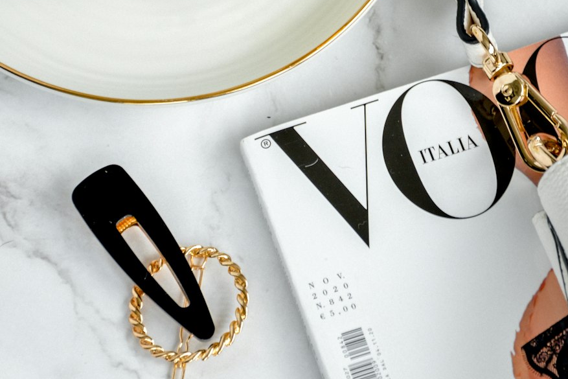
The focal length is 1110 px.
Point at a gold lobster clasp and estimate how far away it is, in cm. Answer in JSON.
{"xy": [524, 110], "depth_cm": 38.0}
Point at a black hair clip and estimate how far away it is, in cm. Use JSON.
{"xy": [185, 265], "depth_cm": 37.3}
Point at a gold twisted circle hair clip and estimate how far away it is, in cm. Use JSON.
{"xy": [185, 336], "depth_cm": 37.4}
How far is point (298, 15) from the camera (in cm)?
38.0
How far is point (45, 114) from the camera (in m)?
0.392
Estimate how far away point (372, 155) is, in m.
0.384
